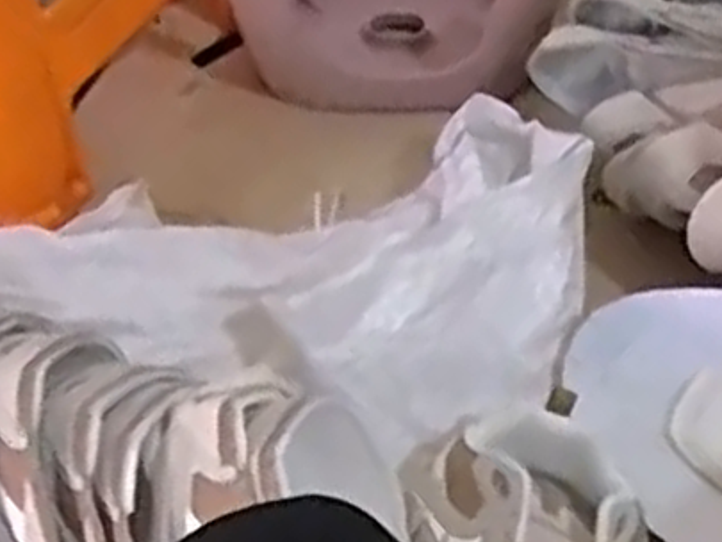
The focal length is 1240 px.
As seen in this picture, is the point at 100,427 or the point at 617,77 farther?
the point at 617,77

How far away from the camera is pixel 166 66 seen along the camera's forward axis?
1116mm

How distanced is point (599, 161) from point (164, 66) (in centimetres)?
40.4

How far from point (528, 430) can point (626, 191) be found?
0.28m

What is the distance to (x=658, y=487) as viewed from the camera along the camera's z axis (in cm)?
80.8

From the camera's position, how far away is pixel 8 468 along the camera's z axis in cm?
62.4

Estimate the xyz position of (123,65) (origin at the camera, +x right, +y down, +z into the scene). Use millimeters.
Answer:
(-210, -183, 1111)

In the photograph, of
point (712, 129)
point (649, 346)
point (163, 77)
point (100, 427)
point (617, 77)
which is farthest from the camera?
point (163, 77)

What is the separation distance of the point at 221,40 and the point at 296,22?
7.1cm

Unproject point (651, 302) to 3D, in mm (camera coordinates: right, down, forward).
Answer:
(190, 20, 802)

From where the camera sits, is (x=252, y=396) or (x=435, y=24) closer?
(x=252, y=396)

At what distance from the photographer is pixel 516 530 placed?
0.67 m

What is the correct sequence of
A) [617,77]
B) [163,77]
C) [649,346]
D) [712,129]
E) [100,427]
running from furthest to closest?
[163,77] > [617,77] > [712,129] > [649,346] > [100,427]

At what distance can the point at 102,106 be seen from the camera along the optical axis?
3.638 feet

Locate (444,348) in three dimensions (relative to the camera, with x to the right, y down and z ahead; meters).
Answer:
(0.054, 0.050, 0.800)

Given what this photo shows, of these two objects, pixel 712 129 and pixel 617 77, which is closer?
pixel 712 129

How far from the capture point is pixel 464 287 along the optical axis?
2.631 feet

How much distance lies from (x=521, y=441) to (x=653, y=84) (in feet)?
1.19

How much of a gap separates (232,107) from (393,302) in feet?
1.28

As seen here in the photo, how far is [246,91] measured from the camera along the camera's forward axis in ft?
3.68

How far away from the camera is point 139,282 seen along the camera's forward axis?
818 mm

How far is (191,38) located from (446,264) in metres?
0.43

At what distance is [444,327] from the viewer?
799 millimetres
